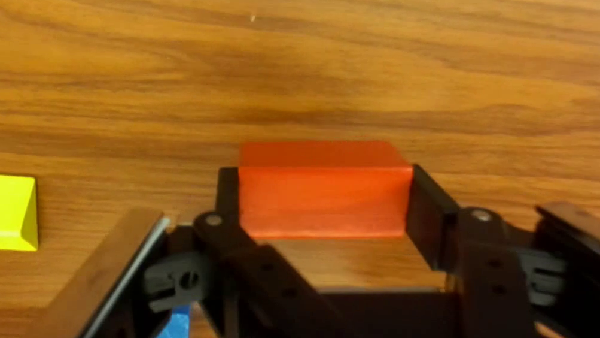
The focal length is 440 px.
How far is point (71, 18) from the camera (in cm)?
18.9
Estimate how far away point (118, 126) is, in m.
0.204
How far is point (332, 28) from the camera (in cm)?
19.5
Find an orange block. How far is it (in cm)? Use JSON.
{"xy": [322, 189], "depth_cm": 15.5}
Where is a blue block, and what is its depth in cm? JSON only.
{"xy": [178, 328], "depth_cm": 20.3}
